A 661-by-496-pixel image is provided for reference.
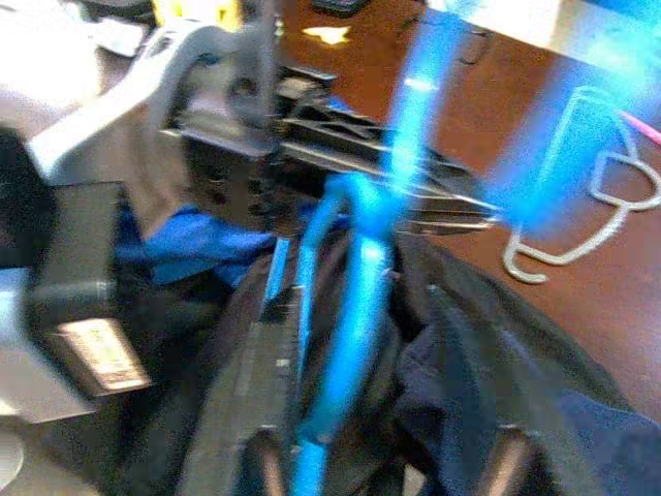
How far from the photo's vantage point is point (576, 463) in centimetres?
6.3

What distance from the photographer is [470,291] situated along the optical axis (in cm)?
32.7

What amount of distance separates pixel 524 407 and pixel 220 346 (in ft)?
0.619

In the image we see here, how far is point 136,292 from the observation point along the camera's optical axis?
0.100 metres

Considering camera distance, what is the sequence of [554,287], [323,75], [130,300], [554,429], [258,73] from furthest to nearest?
1. [554,287]
2. [323,75]
3. [258,73]
4. [130,300]
5. [554,429]

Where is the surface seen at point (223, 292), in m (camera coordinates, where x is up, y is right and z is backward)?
(-0.032, -0.066, -0.262)

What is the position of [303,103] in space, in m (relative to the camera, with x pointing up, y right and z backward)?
(0.048, -0.009, -0.147)

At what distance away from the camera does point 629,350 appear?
311 millimetres

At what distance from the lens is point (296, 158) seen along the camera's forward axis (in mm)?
135

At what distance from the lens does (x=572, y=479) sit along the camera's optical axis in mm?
61

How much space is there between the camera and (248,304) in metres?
0.247

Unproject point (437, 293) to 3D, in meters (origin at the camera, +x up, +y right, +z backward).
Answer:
(-0.013, 0.026, -0.101)

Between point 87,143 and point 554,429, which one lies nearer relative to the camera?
point 554,429

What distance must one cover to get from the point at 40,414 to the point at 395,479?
0.189 meters

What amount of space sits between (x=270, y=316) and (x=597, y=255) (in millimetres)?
373

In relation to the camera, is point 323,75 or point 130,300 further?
point 323,75

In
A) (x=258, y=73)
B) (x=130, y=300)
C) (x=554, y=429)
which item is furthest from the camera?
(x=258, y=73)

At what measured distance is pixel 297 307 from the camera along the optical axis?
90mm

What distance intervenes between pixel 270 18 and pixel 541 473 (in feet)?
0.402

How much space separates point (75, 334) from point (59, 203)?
0.031m

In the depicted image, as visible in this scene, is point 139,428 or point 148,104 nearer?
point 148,104

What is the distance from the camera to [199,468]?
0.061 m

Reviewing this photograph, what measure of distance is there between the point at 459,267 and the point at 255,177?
24.7 centimetres
